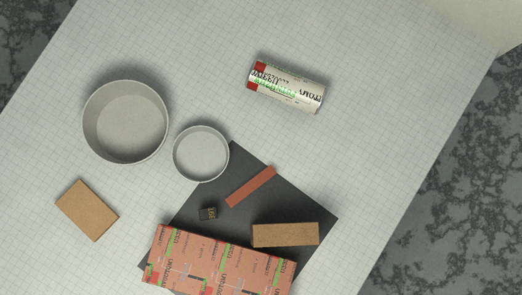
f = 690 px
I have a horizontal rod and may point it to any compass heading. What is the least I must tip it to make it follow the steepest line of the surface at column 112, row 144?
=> 0 degrees
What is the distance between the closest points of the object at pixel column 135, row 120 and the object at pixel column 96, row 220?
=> 5.4 centimetres
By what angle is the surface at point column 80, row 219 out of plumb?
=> 90 degrees
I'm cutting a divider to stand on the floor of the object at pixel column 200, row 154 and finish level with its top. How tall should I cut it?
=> 3.4 centimetres
